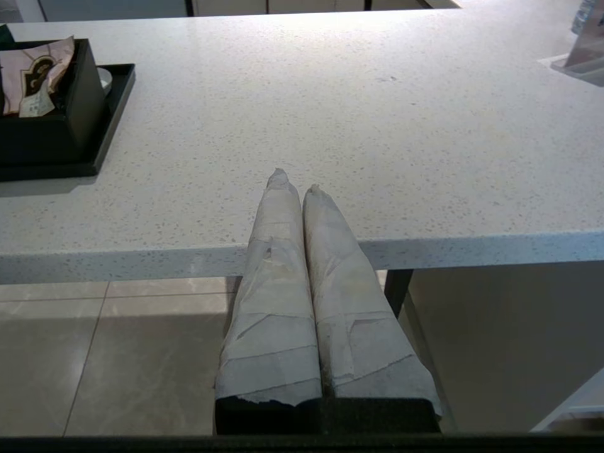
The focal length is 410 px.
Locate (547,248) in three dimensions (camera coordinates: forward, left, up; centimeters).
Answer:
(34.9, -20.1, -1.8)

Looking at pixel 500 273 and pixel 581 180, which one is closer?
pixel 581 180

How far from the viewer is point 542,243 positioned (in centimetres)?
34.5

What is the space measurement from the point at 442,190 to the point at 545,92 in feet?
0.835

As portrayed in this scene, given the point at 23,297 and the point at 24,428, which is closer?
the point at 24,428

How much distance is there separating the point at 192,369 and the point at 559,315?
0.891 metres

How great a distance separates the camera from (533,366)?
0.737 m

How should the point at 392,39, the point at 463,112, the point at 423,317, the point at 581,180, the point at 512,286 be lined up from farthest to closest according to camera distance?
the point at 423,317 → the point at 512,286 → the point at 392,39 → the point at 463,112 → the point at 581,180

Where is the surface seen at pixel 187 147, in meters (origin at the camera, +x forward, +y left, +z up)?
(0.398, 0.116, 0.080)

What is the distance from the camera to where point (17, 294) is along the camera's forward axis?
126.6cm

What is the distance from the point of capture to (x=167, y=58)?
54.1cm

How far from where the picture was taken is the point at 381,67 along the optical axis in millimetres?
543

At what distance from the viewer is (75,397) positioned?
1053 mm

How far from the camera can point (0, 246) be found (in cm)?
29.4

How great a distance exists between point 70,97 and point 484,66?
50.6 cm

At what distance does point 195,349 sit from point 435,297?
687 millimetres

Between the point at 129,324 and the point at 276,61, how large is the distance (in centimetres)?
98.6

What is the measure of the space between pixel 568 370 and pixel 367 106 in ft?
1.768

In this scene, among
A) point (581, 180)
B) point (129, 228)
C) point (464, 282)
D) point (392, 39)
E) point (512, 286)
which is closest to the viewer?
point (129, 228)

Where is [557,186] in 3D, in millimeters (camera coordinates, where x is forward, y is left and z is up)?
(380, -227, 36)

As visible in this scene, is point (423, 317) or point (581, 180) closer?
point (581, 180)

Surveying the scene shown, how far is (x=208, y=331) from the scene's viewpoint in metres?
1.208

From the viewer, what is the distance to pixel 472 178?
381 millimetres
